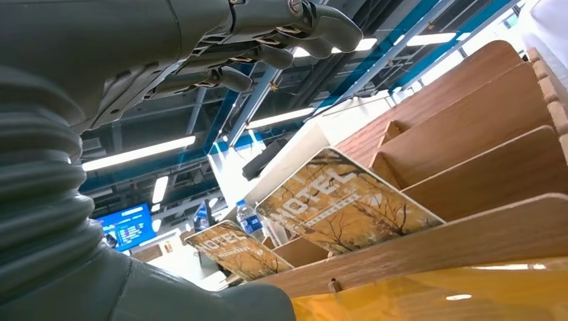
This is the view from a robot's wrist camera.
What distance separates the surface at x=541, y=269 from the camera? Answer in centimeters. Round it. 8 centimeters
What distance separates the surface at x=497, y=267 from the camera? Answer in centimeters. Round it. 9 centimeters
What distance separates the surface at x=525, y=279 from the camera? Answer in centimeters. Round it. 8 centimeters
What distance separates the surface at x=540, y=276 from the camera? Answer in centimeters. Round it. 8 centimeters
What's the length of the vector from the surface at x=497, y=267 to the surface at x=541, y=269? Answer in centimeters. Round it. 1 centimeter
